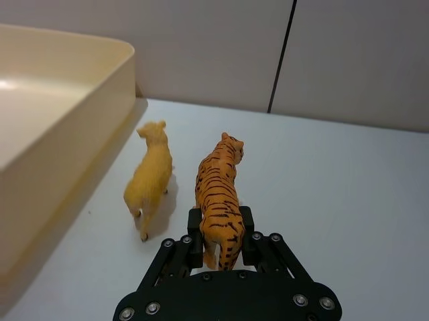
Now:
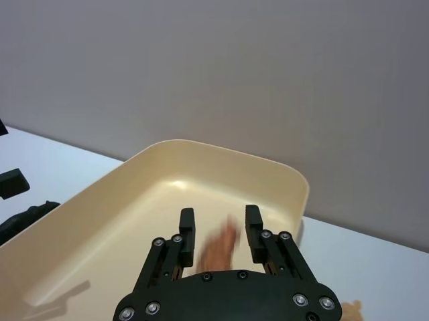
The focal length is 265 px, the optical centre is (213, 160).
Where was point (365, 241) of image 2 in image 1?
[202, 109]
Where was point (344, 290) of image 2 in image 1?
[177, 142]
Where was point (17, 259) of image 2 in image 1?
out of view
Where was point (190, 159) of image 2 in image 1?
[11, 50]
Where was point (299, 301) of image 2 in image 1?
on the gripper
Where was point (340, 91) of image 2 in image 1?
out of view
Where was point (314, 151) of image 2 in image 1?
[138, 18]
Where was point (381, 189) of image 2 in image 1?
[204, 52]
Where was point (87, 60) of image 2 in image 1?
out of view
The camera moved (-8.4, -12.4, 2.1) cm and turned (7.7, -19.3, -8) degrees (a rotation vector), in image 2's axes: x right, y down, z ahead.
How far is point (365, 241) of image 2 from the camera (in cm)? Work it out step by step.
Match in image 1: (202, 109)
Lens distortion: small
Without the rotation = (202, 109) rotated by (-7.7, 19.3, 8) degrees = (298, 149)
Shift in y = 149 - 241 = -92 px
Pixels from centre = 149 - 160 = -11 px
Depth = (focal length · move down - pixels from centre · move ahead) / shift = (265 · (-12.4) - (-11) · 2.1) / (-92) = (-3286 - (-23.1)) / (-92) = -3262.9 / (-92) = 35.5 cm
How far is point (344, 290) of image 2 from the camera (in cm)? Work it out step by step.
Match in image 1: (177, 142)
Lens distortion: small
Without the rotation = (177, 142) rotated by (-7.7, 19.3, 8) degrees = (267, 179)
Shift in y = 179 - 290 = -111 px
Pixels from centre = 179 - 160 = 19 px
Depth = (focal length · move down - pixels from centre · move ahead) / shift = (265 · (-12.4) - 19 · 2.1) / (-111) = (-3286 - 39.9) / (-111) = -3325.9 / (-111) = 30.0 cm
